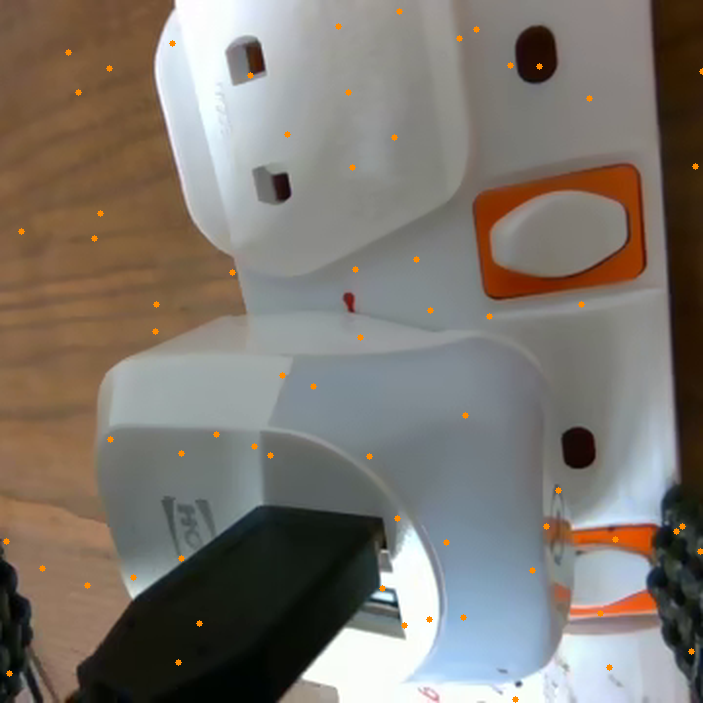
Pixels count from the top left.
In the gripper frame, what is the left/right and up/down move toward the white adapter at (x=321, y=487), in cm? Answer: right by 0.1 / up by 2.7
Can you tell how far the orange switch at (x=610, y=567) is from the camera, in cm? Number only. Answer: 9.9
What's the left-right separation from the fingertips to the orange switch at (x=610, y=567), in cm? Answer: right by 4.7
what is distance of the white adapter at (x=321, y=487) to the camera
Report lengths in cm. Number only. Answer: 7.2
